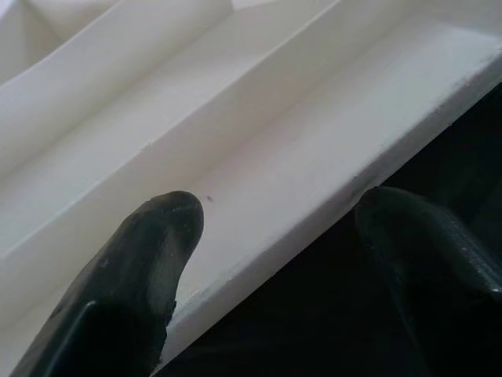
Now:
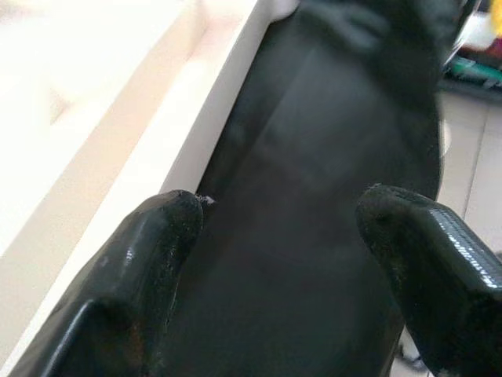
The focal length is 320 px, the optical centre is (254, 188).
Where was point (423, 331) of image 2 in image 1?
on the gripper
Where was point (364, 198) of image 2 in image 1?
on the gripper
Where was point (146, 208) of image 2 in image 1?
on the gripper
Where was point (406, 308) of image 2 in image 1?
on the gripper
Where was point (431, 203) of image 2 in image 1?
on the gripper
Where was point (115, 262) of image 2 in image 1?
on the gripper
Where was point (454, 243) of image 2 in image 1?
on the gripper
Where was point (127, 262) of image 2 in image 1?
on the gripper
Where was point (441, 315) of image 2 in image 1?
on the gripper
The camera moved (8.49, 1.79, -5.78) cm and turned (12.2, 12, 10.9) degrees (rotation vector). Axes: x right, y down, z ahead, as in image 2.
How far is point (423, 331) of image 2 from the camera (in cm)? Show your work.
Same point in image 1: it moves with the camera, so can't triangulate
Depth by eye: about 7.1 cm
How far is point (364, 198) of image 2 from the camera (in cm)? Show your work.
Same point in image 1: it moves with the camera, so can't triangulate
Depth by eye: about 10.0 cm
